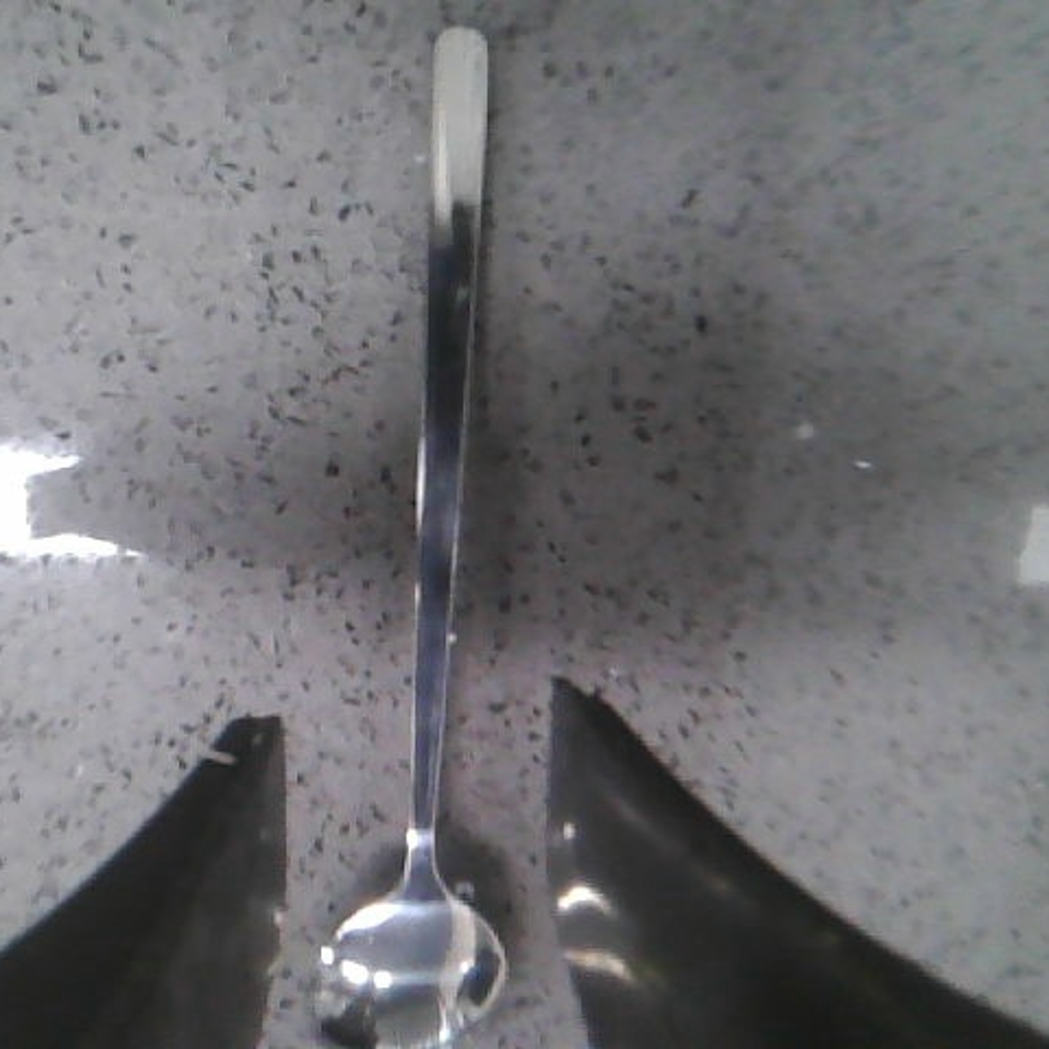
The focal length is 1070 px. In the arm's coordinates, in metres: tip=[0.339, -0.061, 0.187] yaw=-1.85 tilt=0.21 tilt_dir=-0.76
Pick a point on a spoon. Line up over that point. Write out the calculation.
Spoon: pixel (414, 967)
Going straight down, the gripper lands at: (386, 610)
Offset right in the image ≈ 0.004 m
Offset up in the image ≈ -0.071 m
Image right, in the arm's axes = (cos(yaw), sin(yaw)) = (cos(-1.85), sin(-1.85)) = (-0.276, -0.961)
Image up, in the arm's axes = (-sin(yaw), cos(yaw)) = (0.961, -0.276)
Move = offset right × image right + offset up × image up = 0.004 × (-0.276, -0.961) + (-0.071) × (0.961, -0.276) = (-0.069, 0.016) m
Goal = tip + move = (0.339, -0.061) + (-0.069, 0.016) = (0.270, -0.045) m
Length of the move = √((-0.069)² + 0.016²) = 0.071 m
Lined up before the move (within 0.02 m)? 0.071 ≥ 0.02, so no
